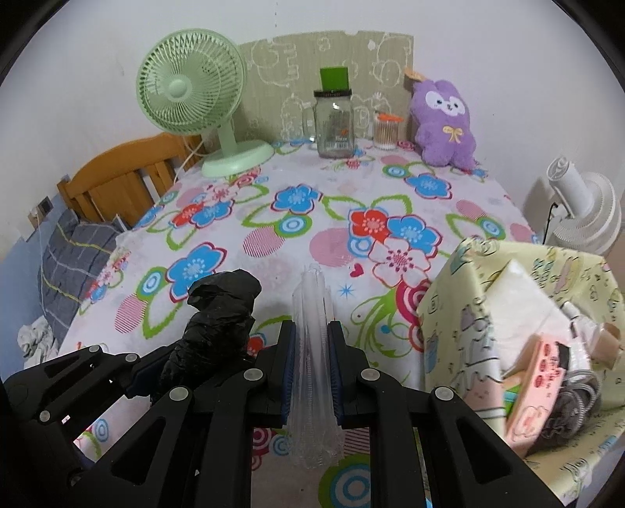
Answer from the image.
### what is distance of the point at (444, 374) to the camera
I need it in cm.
11.3

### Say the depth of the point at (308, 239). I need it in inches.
11.1

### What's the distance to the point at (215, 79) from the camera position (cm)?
27.2

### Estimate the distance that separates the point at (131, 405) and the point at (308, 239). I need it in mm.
271

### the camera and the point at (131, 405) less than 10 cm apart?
no

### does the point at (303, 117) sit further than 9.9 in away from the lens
yes

